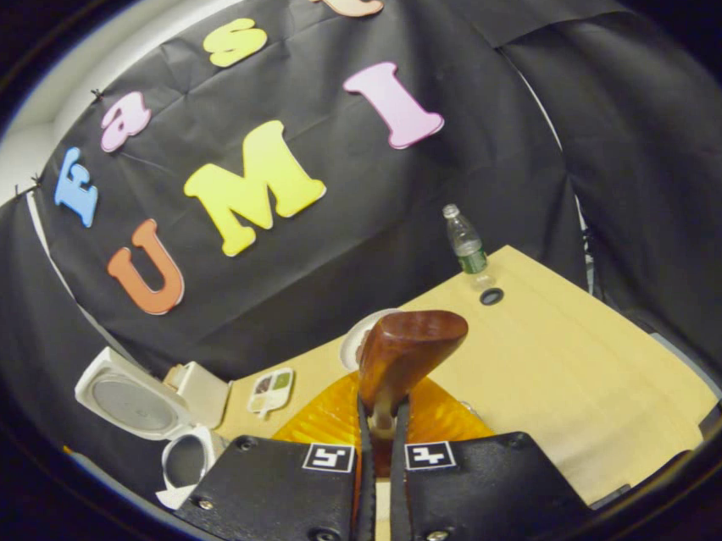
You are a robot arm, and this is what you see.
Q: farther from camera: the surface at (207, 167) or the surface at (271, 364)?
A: The surface at (271, 364) is more distant.
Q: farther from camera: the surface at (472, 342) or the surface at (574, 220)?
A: The surface at (574, 220) is more distant.
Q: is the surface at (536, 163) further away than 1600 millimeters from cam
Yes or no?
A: No.
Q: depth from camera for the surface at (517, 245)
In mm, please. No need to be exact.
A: I'd say 768 millimeters.
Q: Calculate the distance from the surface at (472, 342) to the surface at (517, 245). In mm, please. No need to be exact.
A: Roughly 482 millimeters in a straight line.
